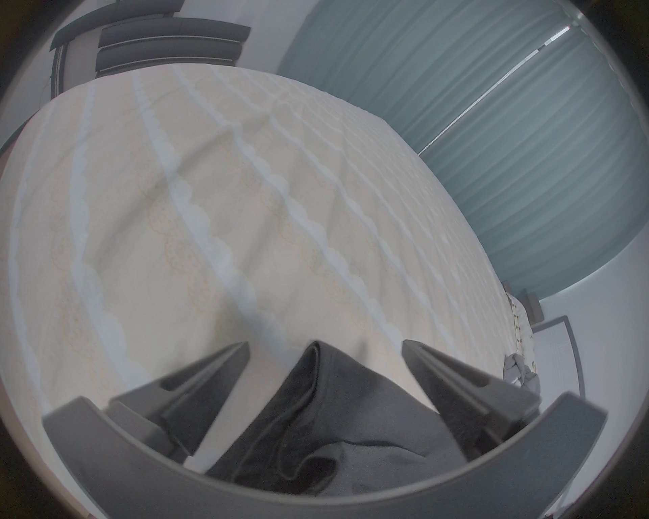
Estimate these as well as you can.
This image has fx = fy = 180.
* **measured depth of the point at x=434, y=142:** 0.96 meters
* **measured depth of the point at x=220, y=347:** 0.08 meters
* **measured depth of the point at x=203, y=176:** 0.11 meters
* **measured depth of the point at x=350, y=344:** 0.12 meters
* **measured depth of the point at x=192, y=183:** 0.10 meters
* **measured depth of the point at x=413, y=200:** 0.34 meters
